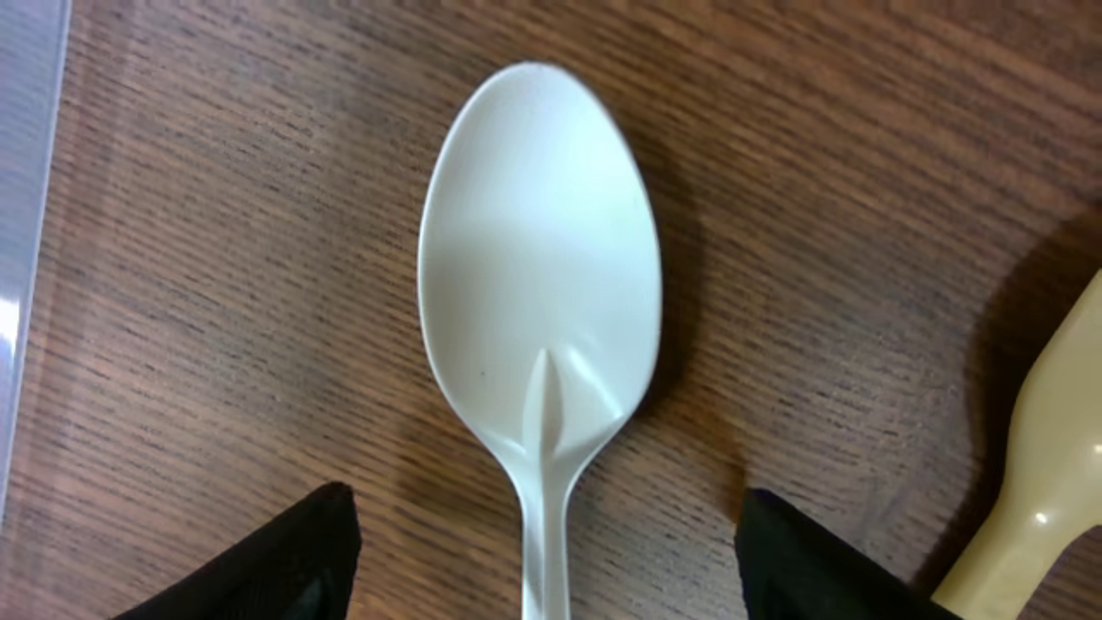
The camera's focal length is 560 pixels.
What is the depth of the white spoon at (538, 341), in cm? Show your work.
Real size ≈ 3.6 cm
Edge pixels: (424, 341), (658, 341)
Size in pixels = 658 - 424 = 234 px
Depth = focal length · real size / size in pixels = 560 · 3.6 / 234 = 8.6 cm
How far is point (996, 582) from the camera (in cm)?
9.4
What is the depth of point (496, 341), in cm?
8.6
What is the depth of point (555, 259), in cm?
8.1
